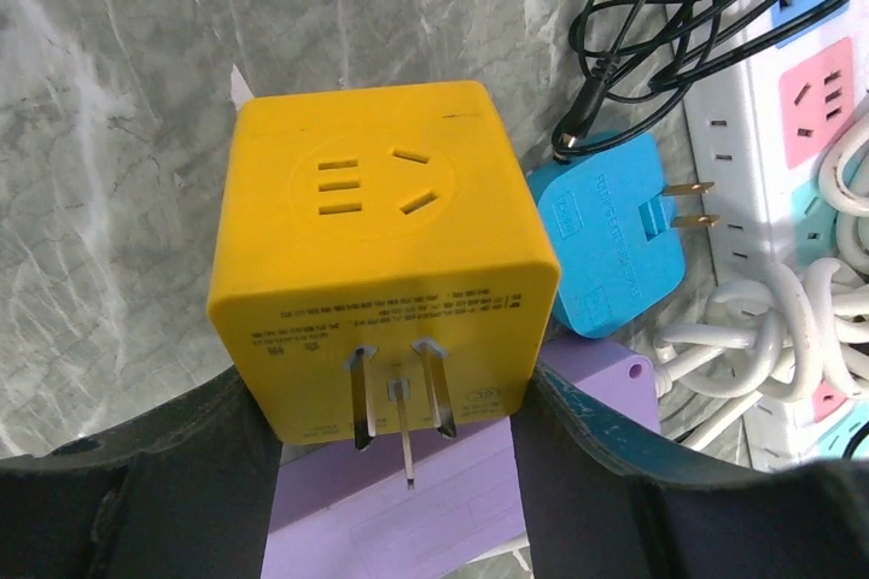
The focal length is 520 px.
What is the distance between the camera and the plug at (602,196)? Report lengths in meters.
0.174 meters or so.
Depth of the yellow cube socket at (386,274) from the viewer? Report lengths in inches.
Looks like 3.3 inches.
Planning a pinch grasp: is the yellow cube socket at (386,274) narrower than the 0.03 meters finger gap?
no
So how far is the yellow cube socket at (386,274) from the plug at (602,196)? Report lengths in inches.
About 4.6 inches.
